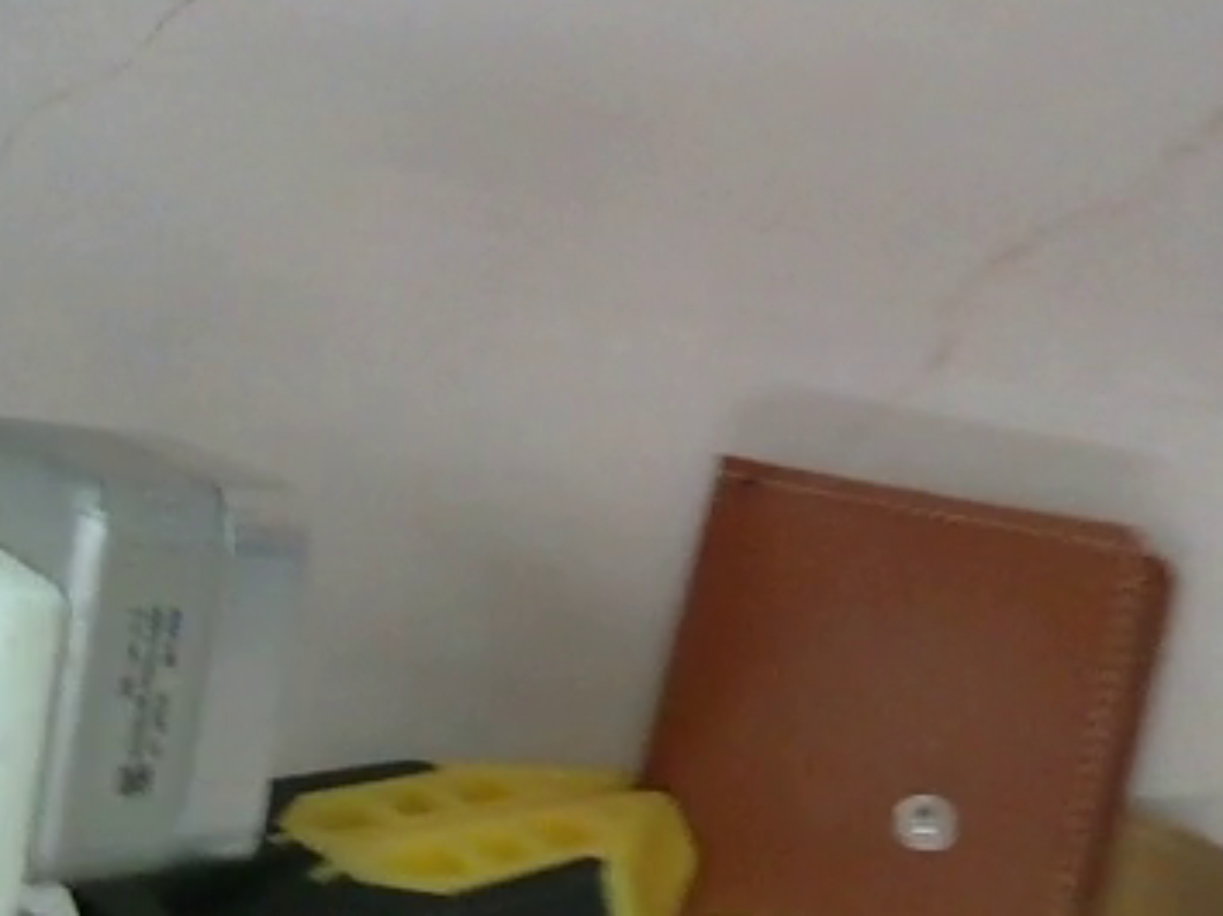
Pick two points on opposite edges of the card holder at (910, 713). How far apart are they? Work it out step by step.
Physical size ≈ 7.8 cm
Edges: (667, 662), (1126, 777)
Size in the image = √((1126 − 667)² + (777 − 662)²) = 473 px
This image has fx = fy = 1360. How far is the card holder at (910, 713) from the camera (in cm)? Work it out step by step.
Distance from the camera = focal length × physical size ÷ size in the image = 1360 × 7.8 ÷ 473 = 22.4 cm
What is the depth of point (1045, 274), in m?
0.232
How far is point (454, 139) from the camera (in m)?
0.253
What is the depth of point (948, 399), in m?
0.234
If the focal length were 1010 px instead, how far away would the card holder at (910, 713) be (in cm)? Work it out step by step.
Distance from the camera = focal length × physical size ÷ size in the image = 1010 × 7.8 ÷ 473 = 16.7 cm
